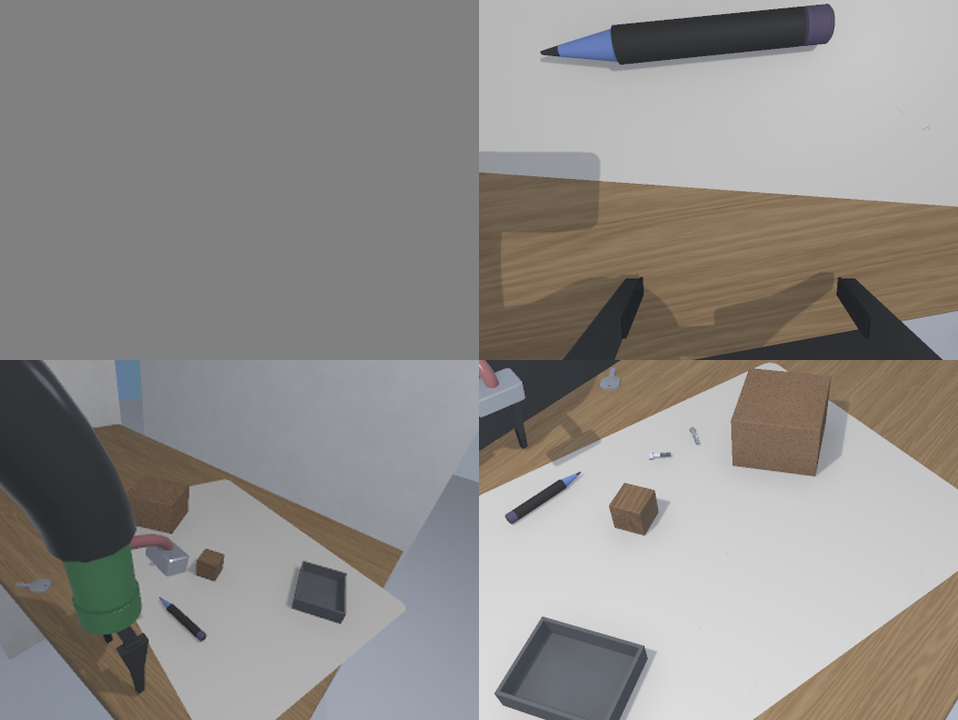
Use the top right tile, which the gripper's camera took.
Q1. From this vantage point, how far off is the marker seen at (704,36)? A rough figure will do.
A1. 4 inches

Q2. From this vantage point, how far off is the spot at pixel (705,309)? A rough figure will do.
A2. 6 inches

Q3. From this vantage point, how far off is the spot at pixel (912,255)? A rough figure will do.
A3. 6 inches

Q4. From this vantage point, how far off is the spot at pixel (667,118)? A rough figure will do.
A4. 5 inches

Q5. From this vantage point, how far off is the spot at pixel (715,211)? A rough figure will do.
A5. 5 inches

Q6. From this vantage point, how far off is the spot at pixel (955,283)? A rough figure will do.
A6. 6 inches

